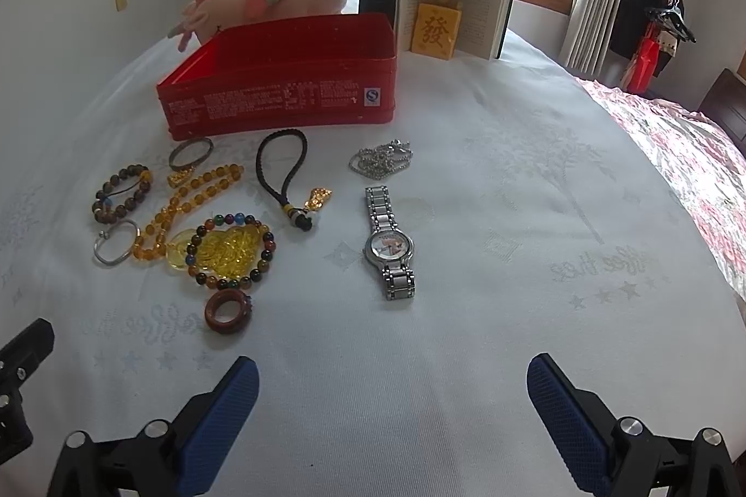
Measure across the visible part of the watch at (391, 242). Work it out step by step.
Physical size ≈ 3.0 cm
Edge pixels: (365, 243), (413, 242)
Apparent size = √((413 - 365)² + (243 - 242)²) = 48 px
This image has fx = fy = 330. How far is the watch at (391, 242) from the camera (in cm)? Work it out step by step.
Depth = focal length · physical size / apparent size = 330 · 3.0 / 48 = 20.6 cm
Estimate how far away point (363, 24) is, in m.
0.40
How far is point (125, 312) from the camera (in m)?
0.17
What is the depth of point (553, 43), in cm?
167.5
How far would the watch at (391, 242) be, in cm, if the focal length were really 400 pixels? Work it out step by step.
Depth = focal length · physical size / apparent size = 400 · 3.0 / 48 = 25.0 cm
